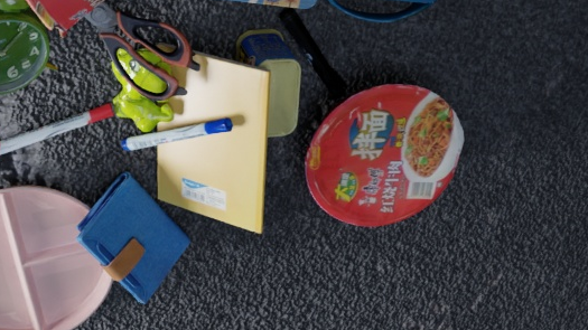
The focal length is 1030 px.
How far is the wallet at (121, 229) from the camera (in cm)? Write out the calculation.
Edge pixels: (96, 201), (167, 275)
Actual span: about 12.3 cm
Apparent span = sqrt((167 - 96)^2 + (275 - 201)^2) = 103 px
Distance from the camera = focal length * actual span / apparent span = 1030 * 12.3 / 103 = 123.0 cm
